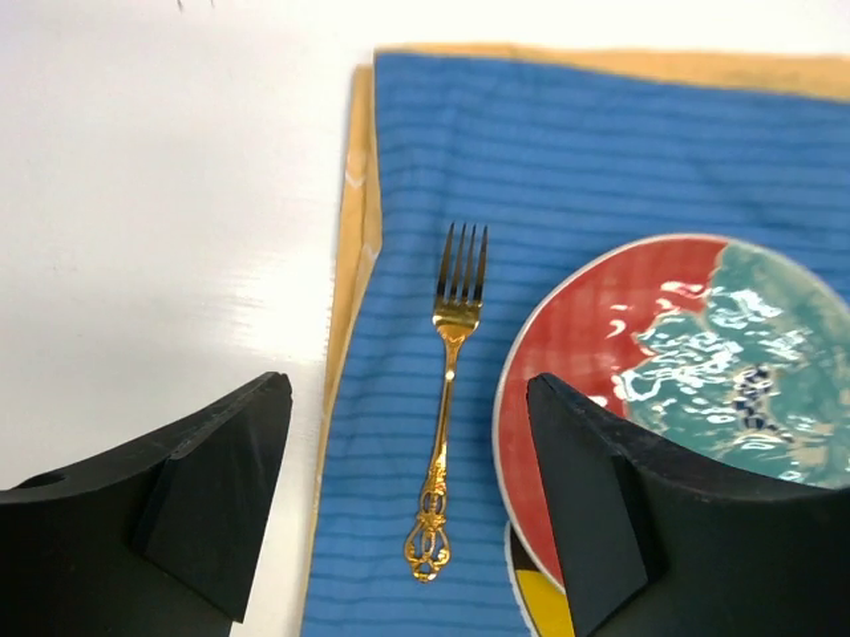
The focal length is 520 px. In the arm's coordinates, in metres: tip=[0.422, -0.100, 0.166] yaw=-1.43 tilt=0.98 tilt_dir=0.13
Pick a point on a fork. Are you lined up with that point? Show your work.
Fork: at (449, 410)
Going straight down, the gripper lands at: (415, 378)
Error right in the picture ≈ 0.019 m
Error up in the picture ≈ -0.018 m
Picture right, in the arm's axes = (cos(yaw), sin(yaw)) = (cos(-1.43), sin(-1.43)) = (0.140, -0.990)
Picture up, in the arm's axes = (-sin(yaw), cos(yaw)) = (0.990, 0.140)
Move = error right × picture right + error up × picture up = 0.019 × (0.140, -0.990) + (-0.018) × (0.990, 0.140) = (-0.015, -0.021) m
Target = tip + move = (0.422, -0.100) + (-0.015, -0.021) = (0.407, -0.121) m
Distance to move = √((-0.015)² + (-0.021)²) = 0.026 m
Lined up (within 0.02 m)? 0.026 ≥ 0.02, so no
